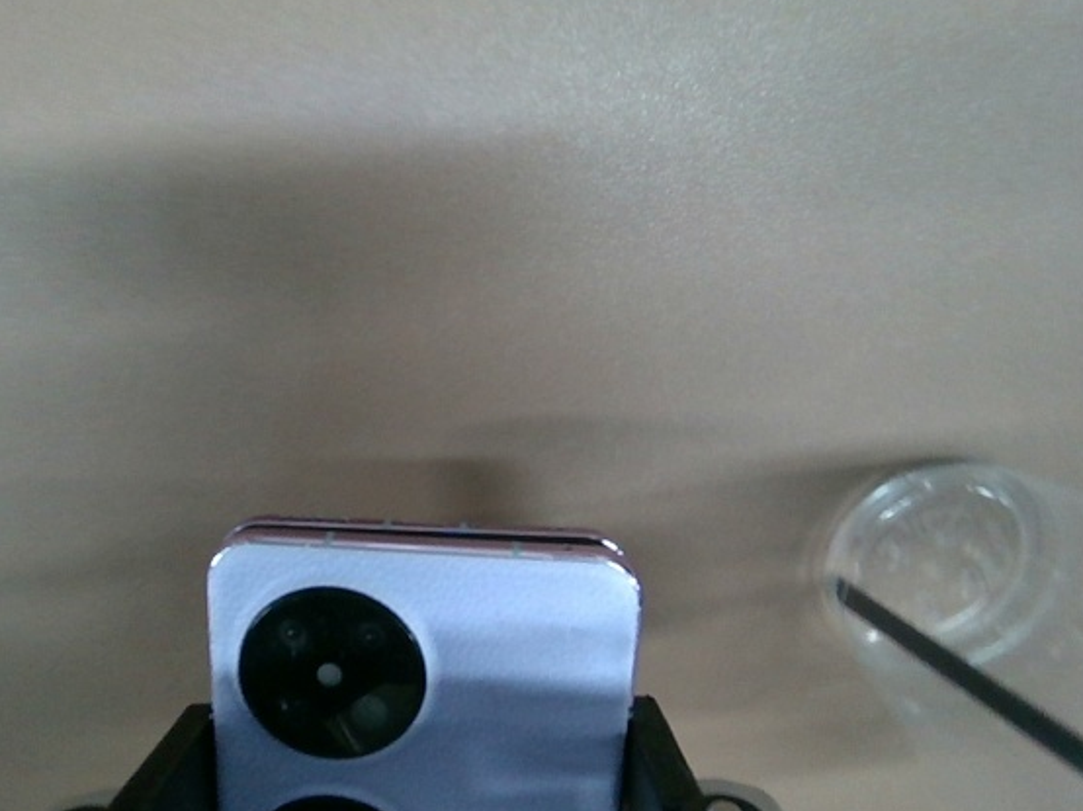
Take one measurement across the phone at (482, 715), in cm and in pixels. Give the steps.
Physical size ≈ 7.0 cm
Opposite edges: (216, 715), (628, 715)
Size in the image = 628 - 216 = 412 px
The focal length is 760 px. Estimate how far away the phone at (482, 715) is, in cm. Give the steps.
Depth = focal length × physical size / size in the image = 760 × 7.0 / 412 = 12.9 cm
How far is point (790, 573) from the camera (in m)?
0.20
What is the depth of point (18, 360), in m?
0.17
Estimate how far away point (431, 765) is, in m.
0.13
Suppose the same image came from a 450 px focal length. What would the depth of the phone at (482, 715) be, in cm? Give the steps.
Depth = focal length × physical size / size in the image = 450 × 7.0 / 412 = 7.6 cm
